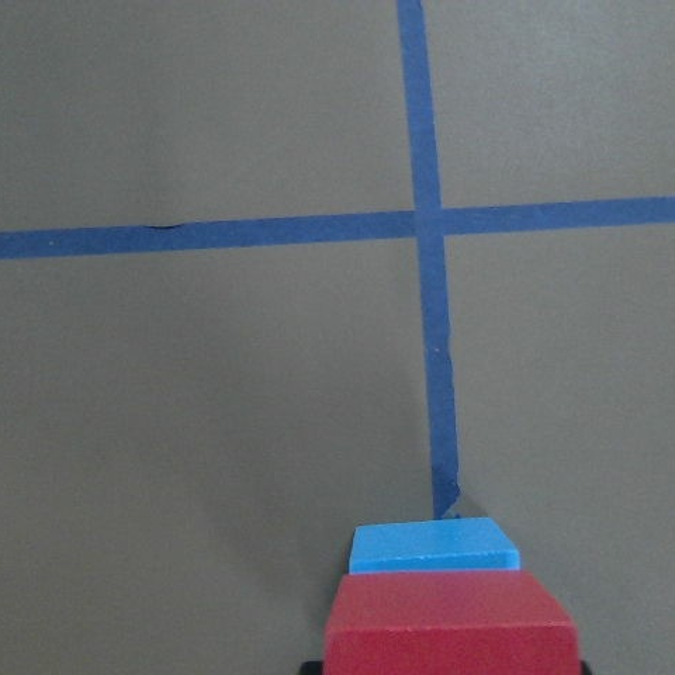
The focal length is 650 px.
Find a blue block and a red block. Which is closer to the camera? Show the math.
Blue block: at (459, 542), depth ≈ 20.1 cm
Red block: at (395, 622), depth ≈ 14.1 cm
Depths: 14.1 < 20.1
Answer: red block
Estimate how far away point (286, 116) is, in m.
0.240
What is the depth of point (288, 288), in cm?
23.6
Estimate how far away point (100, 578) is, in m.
0.229
